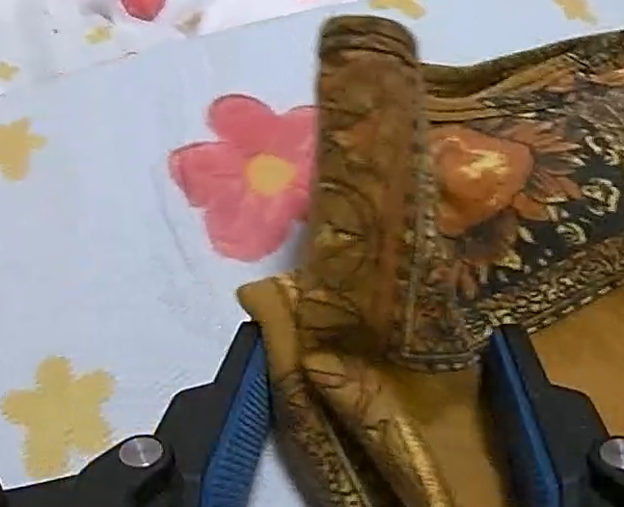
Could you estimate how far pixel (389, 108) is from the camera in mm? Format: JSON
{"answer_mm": 108}

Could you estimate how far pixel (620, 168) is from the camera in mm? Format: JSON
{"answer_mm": 131}

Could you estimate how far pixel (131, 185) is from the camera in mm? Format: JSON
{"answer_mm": 144}

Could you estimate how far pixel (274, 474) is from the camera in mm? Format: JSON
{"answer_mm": 117}

